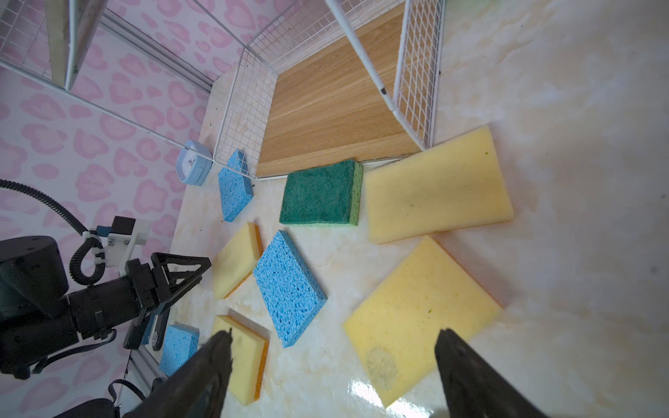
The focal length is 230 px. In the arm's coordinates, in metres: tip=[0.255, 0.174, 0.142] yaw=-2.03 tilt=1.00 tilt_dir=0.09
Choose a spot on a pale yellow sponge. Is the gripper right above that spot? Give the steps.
Pale yellow sponge: at (428, 298)
Spot straight below the gripper: (428, 323)
Offset right in the image ≈ 0.001 m
Offset up in the image ≈ 0.017 m
Image right, in the arm's axes = (cos(yaw), sin(yaw)) = (cos(-2.03), sin(-2.03)) = (-0.443, -0.896)
Image up, in the arm's axes = (-sin(yaw), cos(yaw)) = (0.896, -0.443)
Move = offset right · image right + offset up · image up = 0.001 · (-0.443, -0.896) + 0.017 · (0.896, -0.443) = (0.015, -0.008) m
Target = tip + move = (0.255, 0.174) + (0.015, -0.008) = (0.270, 0.166) m
Distance to move = √(0.015² + (-0.008)²) = 0.017 m
Lined up (within 0.02 m)? 0.017 < 0.02, so yes
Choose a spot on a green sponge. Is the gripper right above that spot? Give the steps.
Green sponge: at (321, 192)
Spot straight below the gripper: (428, 323)
Offset right in the image ≈ -0.112 m
Offset up in the image ≈ 0.130 m
Image right, in the arm's axes = (cos(yaw), sin(yaw)) = (cos(-2.03), sin(-2.03)) = (-0.443, -0.896)
Image up, in the arm's axes = (-sin(yaw), cos(yaw)) = (0.896, -0.443)
Move = offset right · image right + offset up · image up = -0.112 · (-0.443, -0.896) + 0.130 · (0.896, -0.443) = (0.166, 0.043) m
Target = tip + move = (0.255, 0.174) + (0.166, 0.043) = (0.421, 0.217) m
Distance to move = √(0.166² + 0.043²) = 0.171 m
Lined up (within 0.02 m)? 0.171 ≥ 0.02, so no
